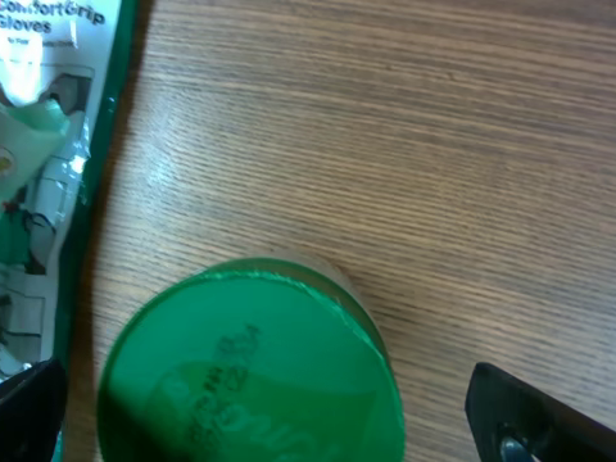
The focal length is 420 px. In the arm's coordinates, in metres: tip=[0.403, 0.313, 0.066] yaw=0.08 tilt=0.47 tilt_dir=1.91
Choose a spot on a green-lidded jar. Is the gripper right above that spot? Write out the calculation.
Green-lidded jar: at (249, 374)
Spot straight below the gripper: (265, 383)
Error right in the picture ≈ -0.002 m
Error up in the picture ≈ 0.006 m
Picture right, in the arm's axes = (cos(yaw), sin(yaw)) = (cos(0.08), sin(0.08)) = (0.997, 0.080)
Picture up, in the arm's axes = (-sin(yaw), cos(yaw)) = (-0.080, 0.997)
Move = error right × picture right + error up × picture up = -0.002 × (0.997, 0.080) + 0.006 × (-0.080, 0.997) = (-0.002, 0.006) m
Target = tip + move = (0.403, 0.313) + (-0.002, 0.006) = (0.401, 0.319) m
Distance to move = √((-0.002)² + 0.006²) = 0.006 m
Lined up (within 0.02 m)? 0.006 < 0.02, so yes
